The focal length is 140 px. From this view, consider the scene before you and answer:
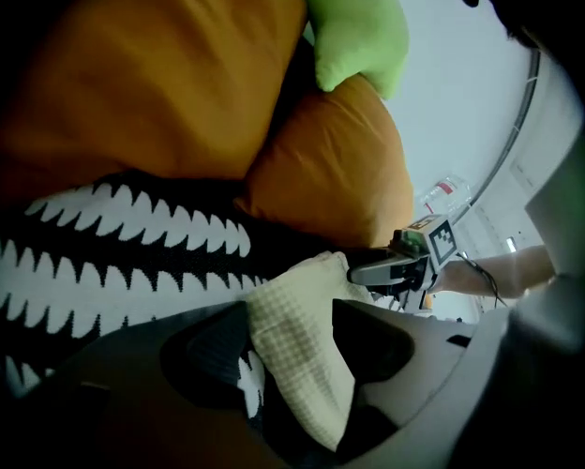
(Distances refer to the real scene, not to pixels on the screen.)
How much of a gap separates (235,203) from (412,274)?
271 mm

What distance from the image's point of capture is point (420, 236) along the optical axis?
18.5cm

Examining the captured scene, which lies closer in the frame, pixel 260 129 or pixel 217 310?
pixel 217 310

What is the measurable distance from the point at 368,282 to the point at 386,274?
28 mm

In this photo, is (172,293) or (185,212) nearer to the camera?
(172,293)

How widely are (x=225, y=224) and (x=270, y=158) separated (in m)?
0.100

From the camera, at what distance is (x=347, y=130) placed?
0.164m

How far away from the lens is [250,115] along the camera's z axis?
0.369 feet

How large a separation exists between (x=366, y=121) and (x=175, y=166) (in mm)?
251

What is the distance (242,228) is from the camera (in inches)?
6.31

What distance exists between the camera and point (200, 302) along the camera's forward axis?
0.286 feet

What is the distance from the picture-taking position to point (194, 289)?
0.090m

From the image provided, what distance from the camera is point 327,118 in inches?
6.10

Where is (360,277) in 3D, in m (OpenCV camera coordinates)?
(0.092, 0.058, 0.177)

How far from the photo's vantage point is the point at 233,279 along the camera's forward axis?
12.1 centimetres

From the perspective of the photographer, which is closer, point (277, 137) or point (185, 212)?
point (185, 212)

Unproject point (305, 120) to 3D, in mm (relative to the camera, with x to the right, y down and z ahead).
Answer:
(18, -152, 158)

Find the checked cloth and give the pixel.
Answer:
(300, 350)
